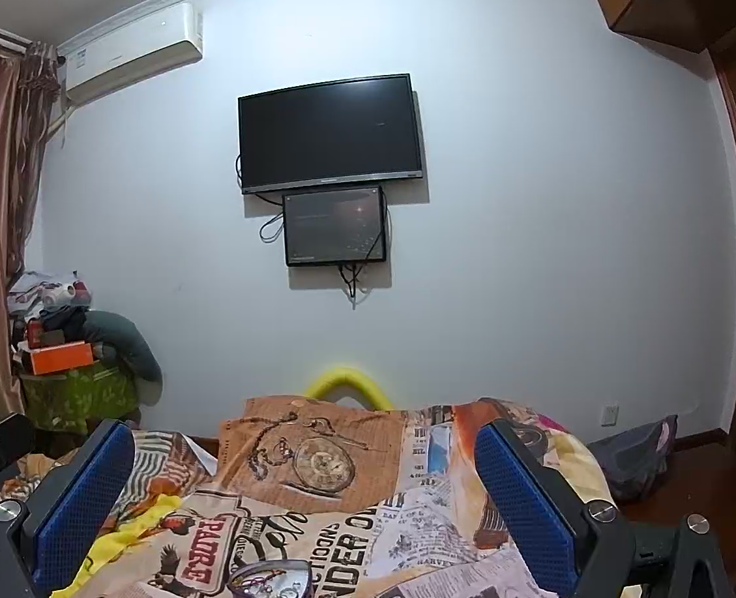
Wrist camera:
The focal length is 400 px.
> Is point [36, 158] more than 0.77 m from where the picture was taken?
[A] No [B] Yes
[B]
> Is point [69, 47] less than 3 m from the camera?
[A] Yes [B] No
[A]
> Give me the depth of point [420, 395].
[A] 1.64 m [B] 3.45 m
[A]
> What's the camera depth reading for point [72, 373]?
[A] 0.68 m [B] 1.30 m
[B]
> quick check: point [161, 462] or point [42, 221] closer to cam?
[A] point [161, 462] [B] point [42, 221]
[A]
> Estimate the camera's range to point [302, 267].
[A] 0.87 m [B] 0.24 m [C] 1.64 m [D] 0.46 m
[C]
